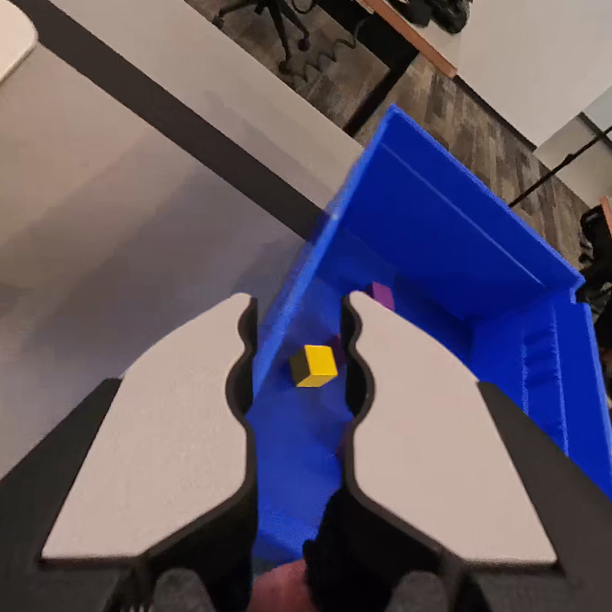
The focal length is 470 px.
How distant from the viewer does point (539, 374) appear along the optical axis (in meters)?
0.35

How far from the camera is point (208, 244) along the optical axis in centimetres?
31.9

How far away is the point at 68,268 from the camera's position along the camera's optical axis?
25.3cm

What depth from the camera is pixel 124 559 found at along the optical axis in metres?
0.06

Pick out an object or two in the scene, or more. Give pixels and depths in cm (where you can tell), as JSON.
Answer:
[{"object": "blue box", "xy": [439, 207], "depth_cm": 38.1}, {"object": "purple cube", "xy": [382, 295]}, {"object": "yellow cube", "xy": [315, 367], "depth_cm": 28.6}]

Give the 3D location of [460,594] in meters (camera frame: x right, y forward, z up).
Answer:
(0.021, 0.061, -0.039)

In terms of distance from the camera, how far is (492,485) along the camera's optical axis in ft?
0.24

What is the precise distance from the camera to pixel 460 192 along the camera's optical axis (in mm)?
370

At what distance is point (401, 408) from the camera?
87mm

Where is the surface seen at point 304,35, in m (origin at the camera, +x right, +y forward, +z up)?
(-0.014, 2.805, 1.558)

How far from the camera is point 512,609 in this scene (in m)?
0.06
